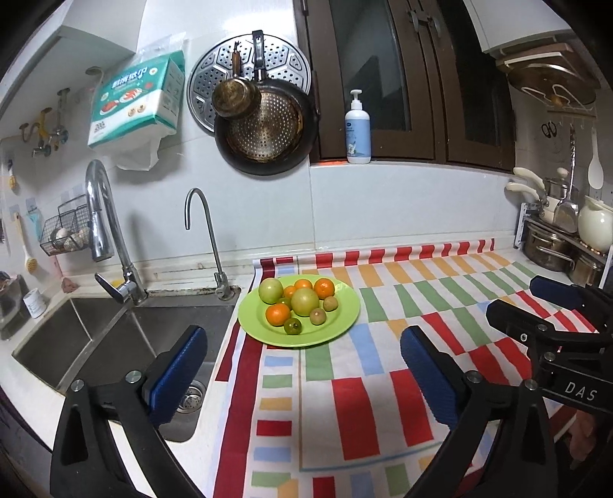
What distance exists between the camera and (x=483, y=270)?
487mm

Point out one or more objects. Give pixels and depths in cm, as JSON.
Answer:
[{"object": "steel sink", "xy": [114, 337], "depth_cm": 39.3}, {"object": "pump bottle", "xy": [358, 130], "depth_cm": 47.6}, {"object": "lime-green plate", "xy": [346, 306], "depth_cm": 41.2}]

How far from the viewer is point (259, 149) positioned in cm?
44.8

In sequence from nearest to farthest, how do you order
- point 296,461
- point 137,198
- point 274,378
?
1. point 296,461
2. point 274,378
3. point 137,198

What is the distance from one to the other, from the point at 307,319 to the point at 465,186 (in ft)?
1.835

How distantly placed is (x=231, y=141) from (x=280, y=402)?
482mm

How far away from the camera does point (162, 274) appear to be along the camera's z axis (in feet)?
1.938

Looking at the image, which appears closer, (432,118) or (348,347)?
(348,347)

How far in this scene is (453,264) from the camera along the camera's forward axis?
536 millimetres

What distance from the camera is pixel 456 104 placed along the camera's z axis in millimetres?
478

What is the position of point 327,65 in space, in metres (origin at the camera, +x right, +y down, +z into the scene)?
(0.060, -0.504, 0.452)

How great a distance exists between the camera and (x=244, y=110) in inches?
15.22

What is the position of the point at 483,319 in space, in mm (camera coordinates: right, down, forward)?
(333, 109, 334)

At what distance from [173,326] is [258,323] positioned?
21.4 cm

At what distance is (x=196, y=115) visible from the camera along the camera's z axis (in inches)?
17.06

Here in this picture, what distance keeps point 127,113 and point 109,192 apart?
0.193 meters

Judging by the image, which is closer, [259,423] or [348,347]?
[259,423]

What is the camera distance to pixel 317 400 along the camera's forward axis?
10.06 inches
